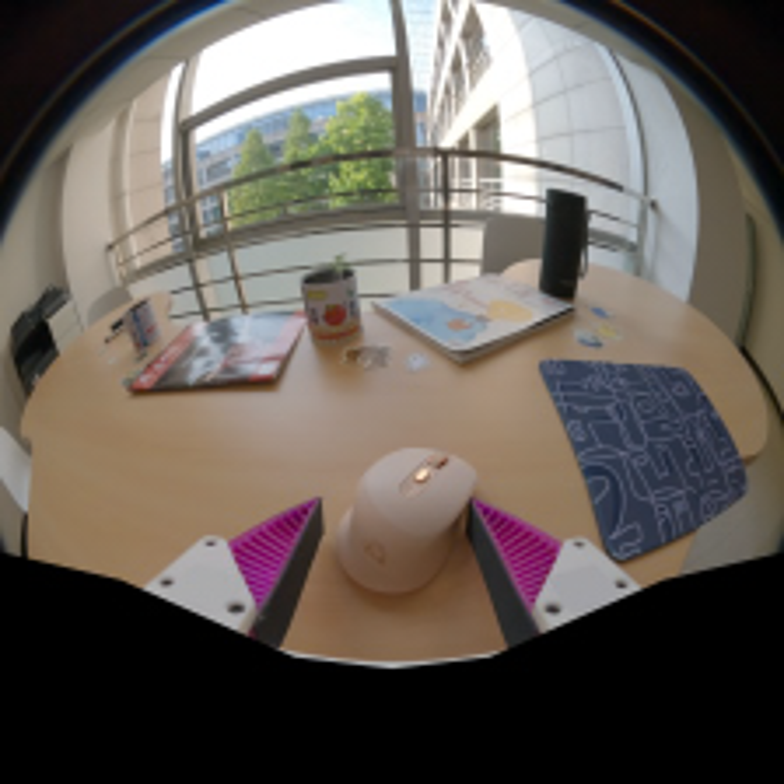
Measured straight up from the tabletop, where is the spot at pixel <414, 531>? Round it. about 5 cm
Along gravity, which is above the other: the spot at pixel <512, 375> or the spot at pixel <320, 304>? the spot at pixel <320, 304>
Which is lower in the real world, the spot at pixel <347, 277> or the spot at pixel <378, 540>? the spot at pixel <378, 540>
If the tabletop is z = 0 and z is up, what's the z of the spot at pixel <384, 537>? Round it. about 5 cm
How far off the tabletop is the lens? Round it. about 20 cm
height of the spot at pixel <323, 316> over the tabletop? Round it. about 4 cm
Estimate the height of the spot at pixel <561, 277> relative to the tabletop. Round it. about 4 cm
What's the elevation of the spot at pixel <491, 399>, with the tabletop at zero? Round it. about 0 cm
